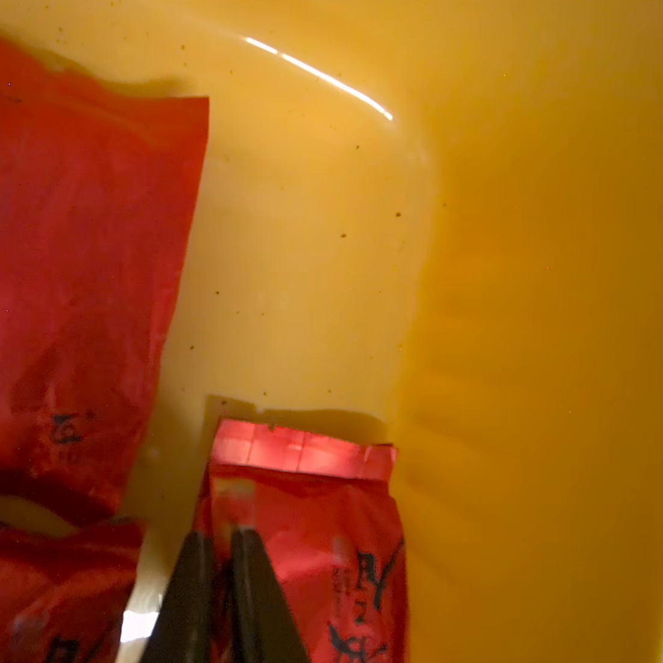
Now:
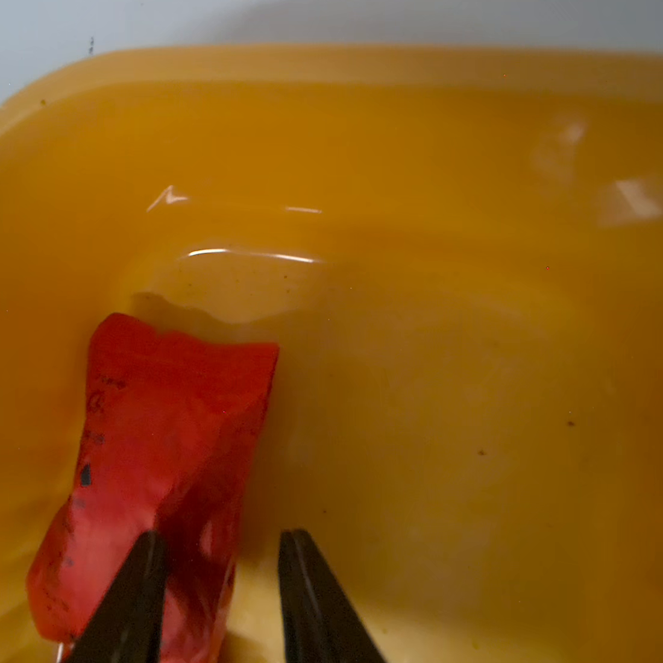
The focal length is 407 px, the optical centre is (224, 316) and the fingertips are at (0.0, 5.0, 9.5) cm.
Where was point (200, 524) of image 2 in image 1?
[135, 285]
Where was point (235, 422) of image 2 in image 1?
[174, 170]
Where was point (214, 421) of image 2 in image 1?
[149, 166]
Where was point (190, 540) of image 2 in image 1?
[119, 302]
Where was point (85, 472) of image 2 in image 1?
out of view
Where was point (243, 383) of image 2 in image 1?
[177, 129]
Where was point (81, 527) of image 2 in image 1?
out of view
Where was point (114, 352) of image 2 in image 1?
out of view
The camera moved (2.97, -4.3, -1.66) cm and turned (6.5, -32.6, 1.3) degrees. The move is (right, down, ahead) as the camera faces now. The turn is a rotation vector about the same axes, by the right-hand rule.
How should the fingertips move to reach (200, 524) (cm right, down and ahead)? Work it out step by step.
Same point in image 1: (135, 285)
Lens distortion: small
Corrected for the turn = (135, 285) rotated by (-6.5, 32.6, -1.3) degrees = (374, 332)
Shift in y = 332 - 524 = -192 px
Pixels from centre = 332 - 316 = 16 px
Depth = (focal length × move down - pixels from centre × move ahead) / shift = (407 × (-4.3) - 16 × (-1.66)) / (-192) = (-1750.1 - (-26.56)) / (-192) = -1723.54 / (-192) = 9.0 cm
Right of the camera ≈ -0.5 cm
Down from the camera ≈ 4.3 cm
From the fingertips = (right, down, depth) - fingertips = (-0.5, 4.3, 9.0) - (0.0, 5.0, 9.5) = (-0.5, -0.7, -0.5) cm
Between the fingers? yes
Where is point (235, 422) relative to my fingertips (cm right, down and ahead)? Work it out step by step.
Same point in image 1: (174, 170)
Lens distortion: small
Corrected for the turn = (174, 170) rotated by (-6.5, 32.6, -1.3) degrees = (413, 209)
Shift in y = 209 - 422 = -213 px
Pixels from centre = 209 - 316 = -107 px
Depth = (focal length × move down - pixels from centre × move ahead) / shift = (407 × (-4.3) - (-107) × (-1.66)) / (-213) = (-1750.1 - 177.62) / (-213) = -1927.72 / (-213) = 9.1 cm
Right of the camera ≈ 0.2 cm
Down from the camera ≈ 2.2 cm
From the fingertips = (right, down, depth) - fingertips = (0.2, 2.2, 9.1) - (0.0, 5.0, 9.5) = (0.2, -2.8, -0.4) cm
Between the fingers? no
